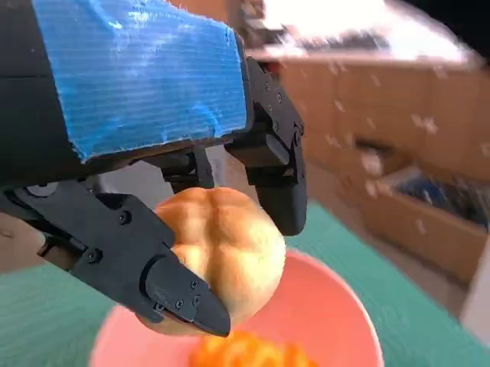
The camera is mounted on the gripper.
I want to know how far point (149, 271) is from the bowl located at (337, 305).
a) 21 centimeters
b) 14 centimeters
a) 21 centimeters

I want to know how far point (341, 314) is from point (392, 268).
a) 11 centimeters
b) 19 centimeters
c) 7 centimeters
d) 31 centimeters
b) 19 centimeters

I want to know how far point (441, 331) is from point (395, 160).
a) 68 centimeters
b) 137 centimeters
b) 137 centimeters

I want to know how far point (250, 19) is from point (455, 281).
a) 1201 centimeters
b) 2615 centimeters
c) 552 centimeters
d) 254 centimeters
d) 254 centimeters

Ranking point (395, 160) and the bowl located at (337, 305) by distance from the camera, which comes out farther?
a) point (395, 160)
b) the bowl located at (337, 305)
a) point (395, 160)

Depth estimate for point (455, 281), please.
a) 81 centimeters
b) 175 centimeters
c) 119 centimeters
d) 256 centimeters
c) 119 centimeters

